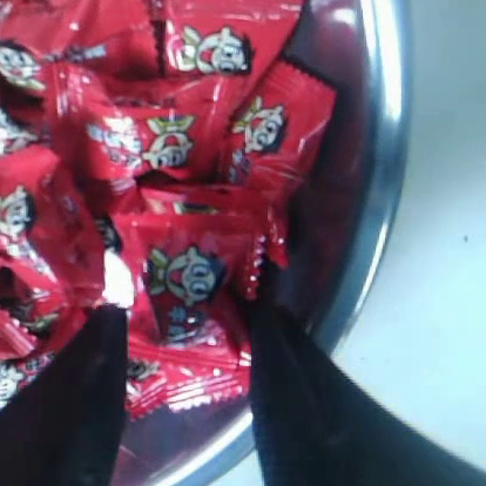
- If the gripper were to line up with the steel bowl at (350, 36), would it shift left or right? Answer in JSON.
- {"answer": "right"}
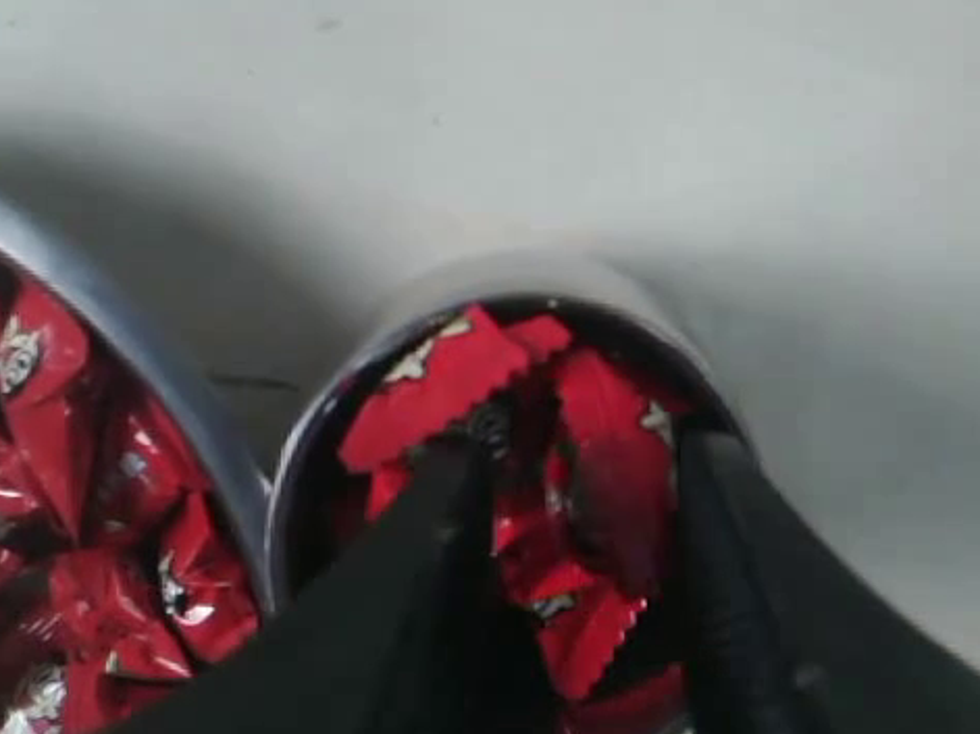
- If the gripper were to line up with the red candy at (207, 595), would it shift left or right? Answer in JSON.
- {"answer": "left"}
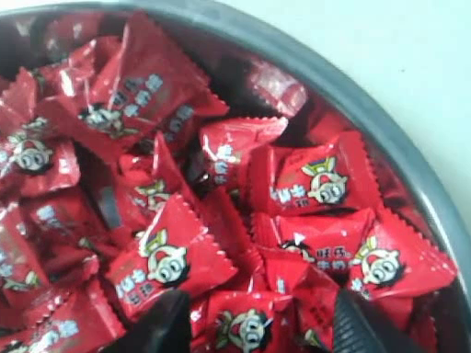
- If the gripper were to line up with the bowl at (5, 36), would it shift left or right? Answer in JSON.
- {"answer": "left"}
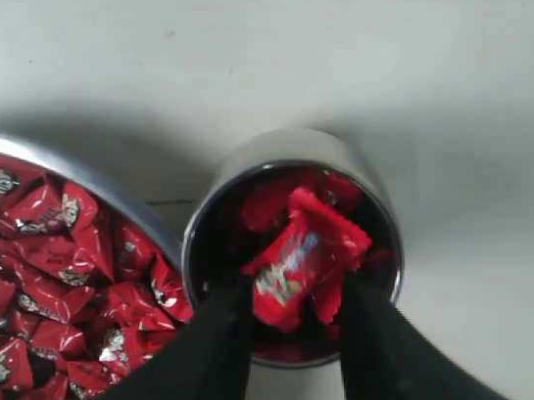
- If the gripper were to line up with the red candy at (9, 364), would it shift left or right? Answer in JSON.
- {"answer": "left"}
